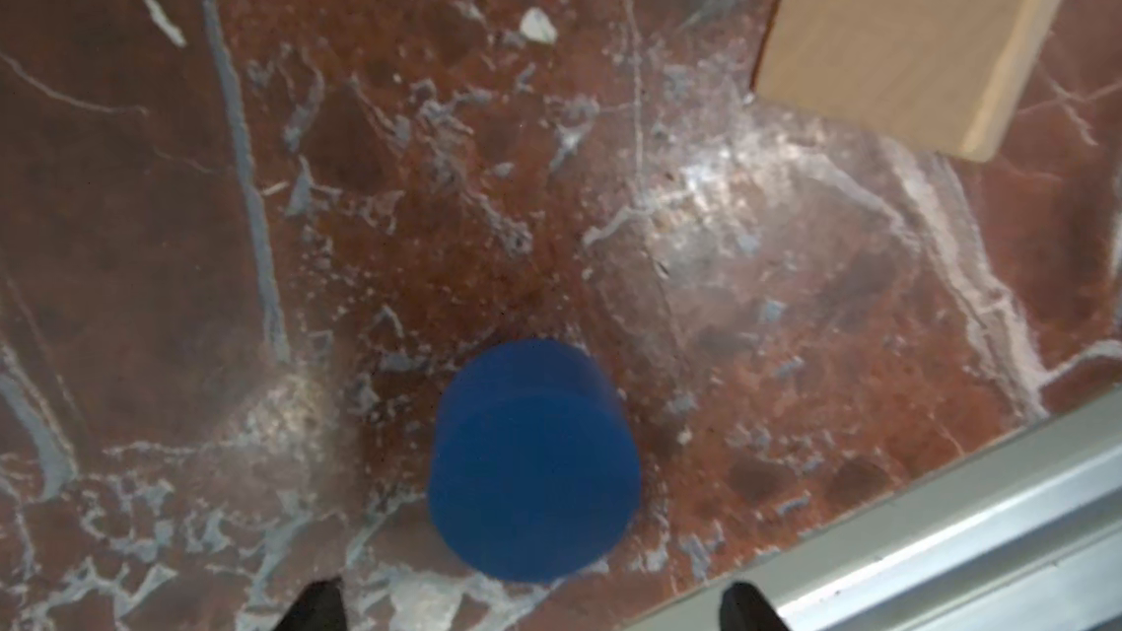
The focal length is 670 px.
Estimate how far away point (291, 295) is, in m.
0.097
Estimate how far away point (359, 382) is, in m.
0.103
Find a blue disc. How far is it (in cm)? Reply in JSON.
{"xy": [534, 492], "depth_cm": 9.3}
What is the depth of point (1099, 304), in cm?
11.1
